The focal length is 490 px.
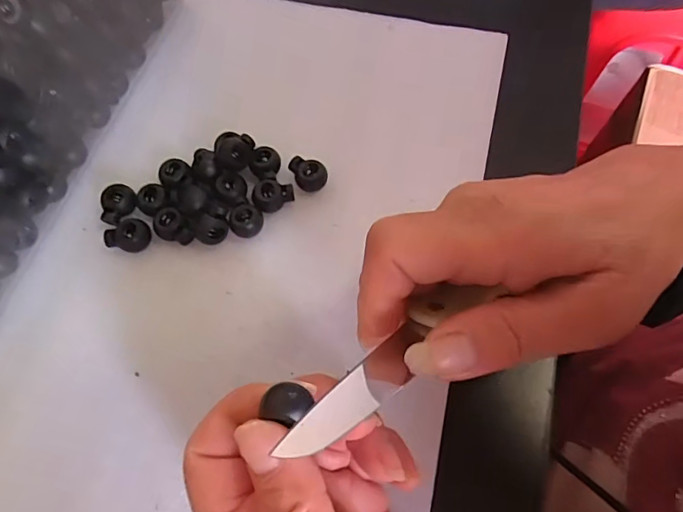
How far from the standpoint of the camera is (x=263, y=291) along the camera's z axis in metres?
0.269

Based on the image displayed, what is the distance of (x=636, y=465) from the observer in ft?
1.052

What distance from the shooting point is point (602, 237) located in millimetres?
165

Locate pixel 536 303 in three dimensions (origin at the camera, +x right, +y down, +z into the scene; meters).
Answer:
(0.065, 0.016, 0.163)

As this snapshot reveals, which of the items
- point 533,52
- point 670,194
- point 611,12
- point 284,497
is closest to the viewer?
point 284,497

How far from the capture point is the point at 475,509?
1.190 ft

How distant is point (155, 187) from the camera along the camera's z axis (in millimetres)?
287

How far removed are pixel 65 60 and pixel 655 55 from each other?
6.253 feet

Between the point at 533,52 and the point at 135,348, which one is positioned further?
the point at 533,52

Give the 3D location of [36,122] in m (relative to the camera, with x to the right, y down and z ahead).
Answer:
(-0.161, -0.071, 0.259)

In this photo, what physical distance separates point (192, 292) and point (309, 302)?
6.5cm

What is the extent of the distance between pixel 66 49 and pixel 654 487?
43.1 centimetres

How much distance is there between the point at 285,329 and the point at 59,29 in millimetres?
198

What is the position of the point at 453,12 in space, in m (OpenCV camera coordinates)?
(0.127, -0.275, 0.552)

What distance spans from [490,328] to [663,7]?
1056mm

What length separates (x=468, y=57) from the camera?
355mm

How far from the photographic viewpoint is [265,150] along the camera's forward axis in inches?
11.54

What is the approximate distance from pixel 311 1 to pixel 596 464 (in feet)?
1.270

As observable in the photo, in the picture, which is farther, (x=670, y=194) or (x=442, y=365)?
(x=670, y=194)

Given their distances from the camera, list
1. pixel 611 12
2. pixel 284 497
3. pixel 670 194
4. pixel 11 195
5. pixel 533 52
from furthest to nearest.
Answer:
pixel 611 12 > pixel 533 52 > pixel 11 195 > pixel 670 194 > pixel 284 497

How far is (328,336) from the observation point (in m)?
0.256

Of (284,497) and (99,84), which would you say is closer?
(284,497)

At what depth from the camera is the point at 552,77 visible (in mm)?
582
